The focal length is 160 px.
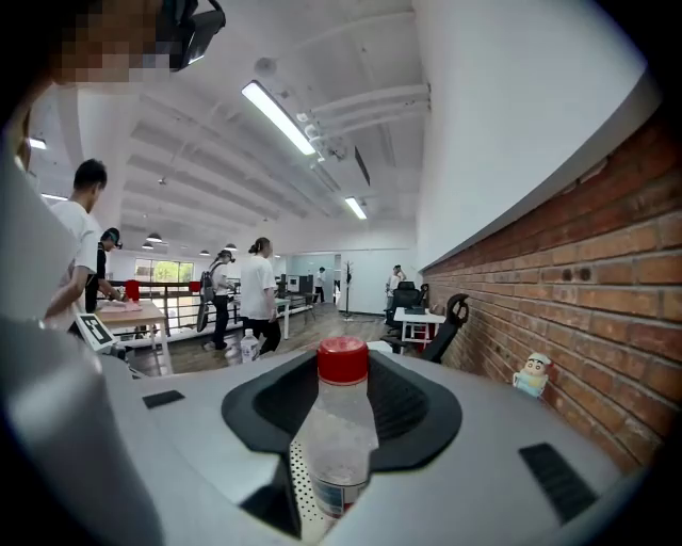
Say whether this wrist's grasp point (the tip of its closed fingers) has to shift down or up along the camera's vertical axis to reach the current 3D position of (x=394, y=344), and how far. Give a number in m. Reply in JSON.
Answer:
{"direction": "down", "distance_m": 0.616}

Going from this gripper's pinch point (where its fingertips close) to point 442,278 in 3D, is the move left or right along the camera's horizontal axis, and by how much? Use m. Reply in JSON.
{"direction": "right", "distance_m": 1.345}

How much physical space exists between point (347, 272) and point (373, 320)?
5.844 feet

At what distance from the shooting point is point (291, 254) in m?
6.102

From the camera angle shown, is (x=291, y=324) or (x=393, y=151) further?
(x=291, y=324)

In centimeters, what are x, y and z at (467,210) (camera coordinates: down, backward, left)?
(-35.4, -76.3, -72.0)

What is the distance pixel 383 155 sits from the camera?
236.6cm

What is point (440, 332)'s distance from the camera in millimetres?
1001

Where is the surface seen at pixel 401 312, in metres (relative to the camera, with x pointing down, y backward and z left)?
(0.555, -2.030, -0.770)

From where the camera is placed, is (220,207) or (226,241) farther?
(226,241)

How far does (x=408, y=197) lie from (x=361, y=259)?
7.959 feet

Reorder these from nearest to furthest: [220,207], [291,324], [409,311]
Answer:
1. [409,311]
2. [291,324]
3. [220,207]

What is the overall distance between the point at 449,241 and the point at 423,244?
6.149 ft

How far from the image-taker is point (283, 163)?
2833 mm

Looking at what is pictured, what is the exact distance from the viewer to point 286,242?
615.3 cm

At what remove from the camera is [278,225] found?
6280 millimetres

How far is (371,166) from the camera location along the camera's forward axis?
8.885 feet

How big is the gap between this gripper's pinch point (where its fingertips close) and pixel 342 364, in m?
0.019

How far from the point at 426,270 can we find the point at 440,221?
233.8 cm

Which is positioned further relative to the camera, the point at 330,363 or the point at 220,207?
the point at 220,207

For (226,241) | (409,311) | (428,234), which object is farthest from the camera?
(226,241)

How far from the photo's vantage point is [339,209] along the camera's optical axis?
524.1cm

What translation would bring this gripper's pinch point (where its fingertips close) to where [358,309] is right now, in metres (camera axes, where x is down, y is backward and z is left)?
(1.225, -5.117, -0.510)

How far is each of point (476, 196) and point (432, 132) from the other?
1.264 metres

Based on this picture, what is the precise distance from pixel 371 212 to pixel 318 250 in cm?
229.6

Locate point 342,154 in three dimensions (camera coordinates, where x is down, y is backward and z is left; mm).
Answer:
(-1631, -1937, 12)

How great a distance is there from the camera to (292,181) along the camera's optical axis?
351.0 centimetres
